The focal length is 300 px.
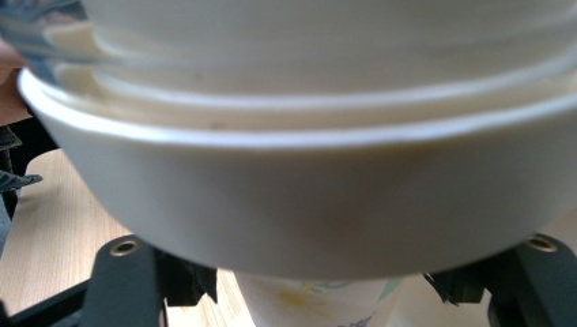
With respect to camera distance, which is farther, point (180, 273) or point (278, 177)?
point (180, 273)

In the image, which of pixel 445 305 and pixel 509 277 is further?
pixel 445 305

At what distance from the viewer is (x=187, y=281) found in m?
0.076

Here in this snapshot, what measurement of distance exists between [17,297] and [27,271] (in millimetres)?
23

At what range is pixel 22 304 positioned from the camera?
215mm

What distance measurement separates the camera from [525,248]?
64 mm

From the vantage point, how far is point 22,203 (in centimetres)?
30.6

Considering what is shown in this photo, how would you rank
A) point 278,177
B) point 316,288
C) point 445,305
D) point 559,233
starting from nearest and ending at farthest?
point 278,177, point 316,288, point 445,305, point 559,233

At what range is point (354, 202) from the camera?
0.052 metres

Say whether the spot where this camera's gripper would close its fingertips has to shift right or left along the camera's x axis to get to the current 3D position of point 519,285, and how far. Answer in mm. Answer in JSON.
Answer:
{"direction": "right", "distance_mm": 38}

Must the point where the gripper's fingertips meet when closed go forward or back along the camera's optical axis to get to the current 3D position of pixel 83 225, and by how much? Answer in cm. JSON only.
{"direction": "forward", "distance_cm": 16.3}

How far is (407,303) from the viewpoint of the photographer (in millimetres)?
200

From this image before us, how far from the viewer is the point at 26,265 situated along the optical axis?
9.55 inches

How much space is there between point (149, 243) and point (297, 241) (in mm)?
38

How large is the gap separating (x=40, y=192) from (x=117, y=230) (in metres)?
0.129

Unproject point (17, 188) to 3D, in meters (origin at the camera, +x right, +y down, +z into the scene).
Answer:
(-0.290, 0.027, 0.314)

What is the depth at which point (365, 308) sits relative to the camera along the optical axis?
0.261 ft

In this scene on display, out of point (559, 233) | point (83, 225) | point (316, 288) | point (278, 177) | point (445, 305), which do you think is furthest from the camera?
point (83, 225)

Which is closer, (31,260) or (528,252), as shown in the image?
(528,252)

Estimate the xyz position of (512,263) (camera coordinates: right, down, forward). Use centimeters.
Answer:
(4.9, 2.2, 6.4)

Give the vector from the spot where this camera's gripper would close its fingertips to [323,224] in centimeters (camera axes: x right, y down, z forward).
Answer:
(-0.2, 0.5, -5.8)

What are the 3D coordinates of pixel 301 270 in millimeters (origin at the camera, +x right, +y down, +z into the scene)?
(3, 22, 61)

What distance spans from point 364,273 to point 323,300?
18 millimetres

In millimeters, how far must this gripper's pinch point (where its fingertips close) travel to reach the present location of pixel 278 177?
63

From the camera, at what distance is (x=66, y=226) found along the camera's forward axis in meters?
0.275

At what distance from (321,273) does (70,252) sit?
27.4cm

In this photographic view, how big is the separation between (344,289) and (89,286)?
0.055m
